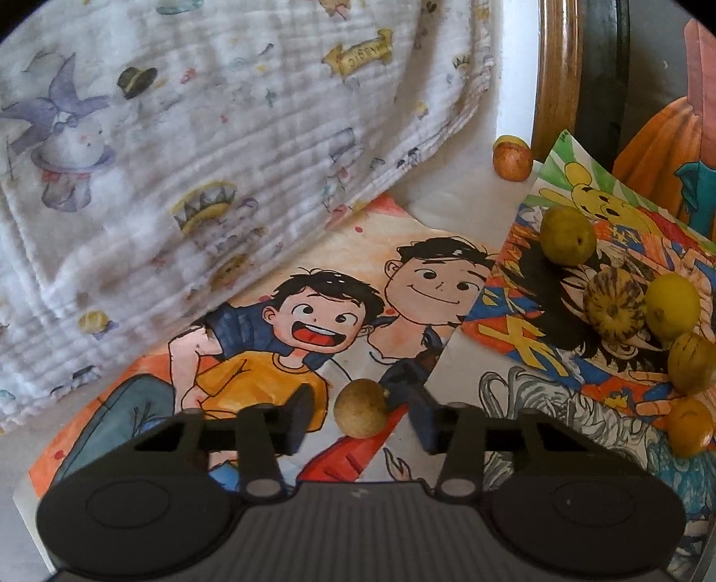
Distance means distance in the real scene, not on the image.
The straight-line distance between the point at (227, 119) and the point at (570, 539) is 19 cm.
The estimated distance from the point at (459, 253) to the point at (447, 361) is 13 cm.
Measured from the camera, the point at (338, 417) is 15 cm away.
